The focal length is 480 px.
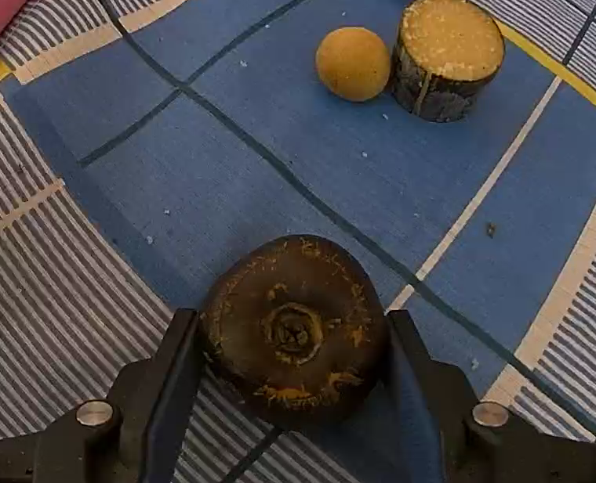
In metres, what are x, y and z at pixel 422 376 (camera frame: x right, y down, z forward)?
(0.025, 0.028, 0.093)

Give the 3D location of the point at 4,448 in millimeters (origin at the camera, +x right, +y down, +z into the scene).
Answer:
(-53, 39, 71)

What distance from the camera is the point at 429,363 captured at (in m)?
0.097

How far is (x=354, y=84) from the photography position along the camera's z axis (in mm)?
141

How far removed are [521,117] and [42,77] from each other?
163 millimetres

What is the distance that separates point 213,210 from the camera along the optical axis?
136 millimetres

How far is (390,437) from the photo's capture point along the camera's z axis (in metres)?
0.116

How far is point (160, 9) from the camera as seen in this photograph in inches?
6.32

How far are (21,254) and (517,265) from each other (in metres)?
0.144

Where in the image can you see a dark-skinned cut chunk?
[447,65]

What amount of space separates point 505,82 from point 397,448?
129mm

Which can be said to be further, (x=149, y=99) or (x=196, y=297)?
(x=149, y=99)

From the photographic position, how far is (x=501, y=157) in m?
0.146

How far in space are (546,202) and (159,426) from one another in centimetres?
13.0

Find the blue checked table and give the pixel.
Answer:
[222, 133]

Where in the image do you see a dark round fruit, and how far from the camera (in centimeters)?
[292, 333], 10.5 centimeters

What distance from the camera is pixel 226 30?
0.159m

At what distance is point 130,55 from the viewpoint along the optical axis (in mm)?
152

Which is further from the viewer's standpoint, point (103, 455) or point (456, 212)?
point (456, 212)

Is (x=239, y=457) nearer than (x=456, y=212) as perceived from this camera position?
Yes
